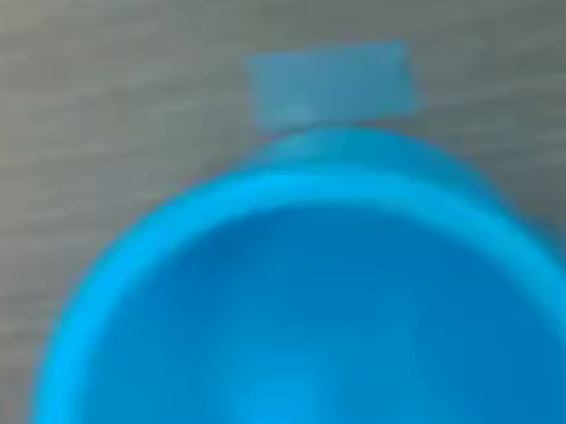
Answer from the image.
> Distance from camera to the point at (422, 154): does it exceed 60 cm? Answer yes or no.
no
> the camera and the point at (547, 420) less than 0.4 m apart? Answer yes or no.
yes
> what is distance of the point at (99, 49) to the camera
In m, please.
0.284
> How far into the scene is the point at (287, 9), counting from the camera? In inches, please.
10.9
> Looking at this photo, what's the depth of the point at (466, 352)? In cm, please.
28.7
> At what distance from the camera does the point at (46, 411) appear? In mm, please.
224
